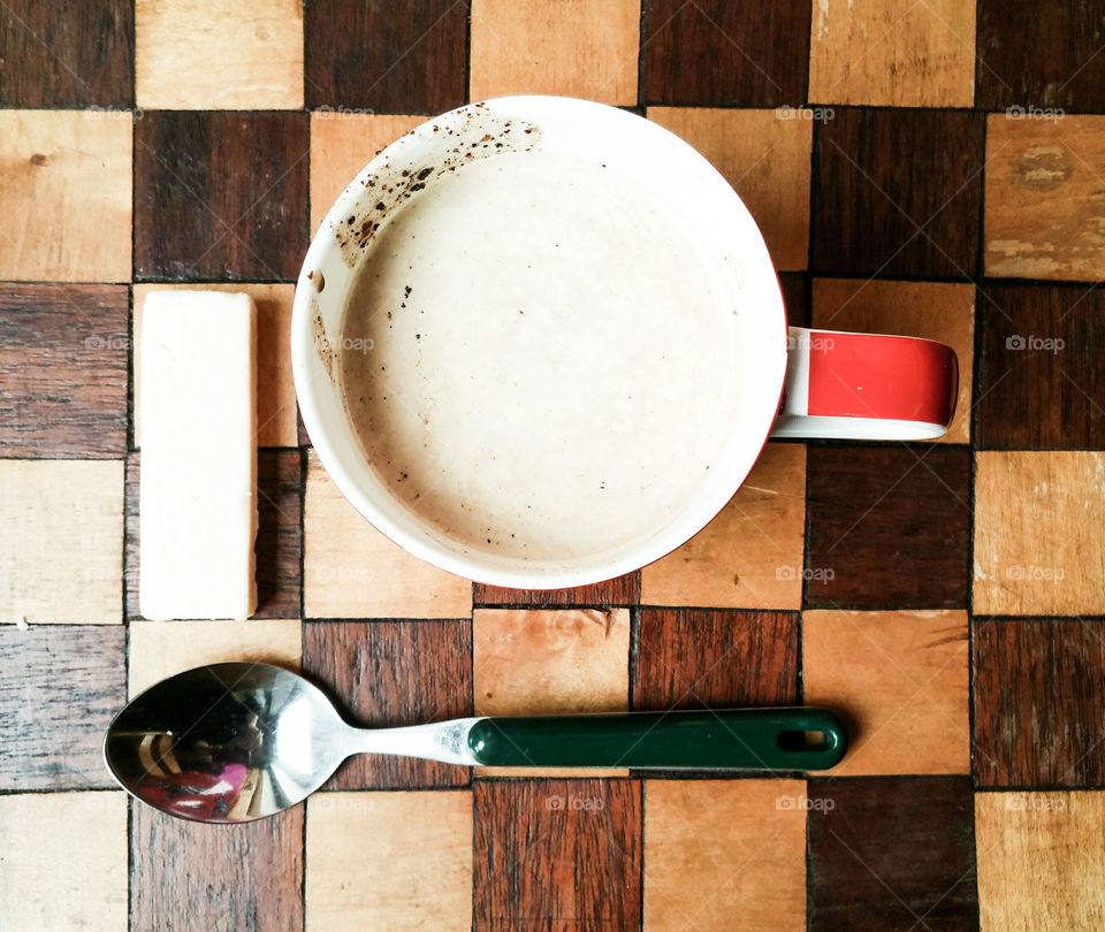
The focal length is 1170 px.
pixel (81, 665) distance from lens - 230 mm
the coffee mug at (568, 345) observed depth - 210 mm
the white ceramic mug at (738, 253) to the metal spoon at (305, 743) dist - 124 mm
depth at the metal spoon - 229 mm
lens-to-white ceramic mug at (738, 253) distance - 203 mm
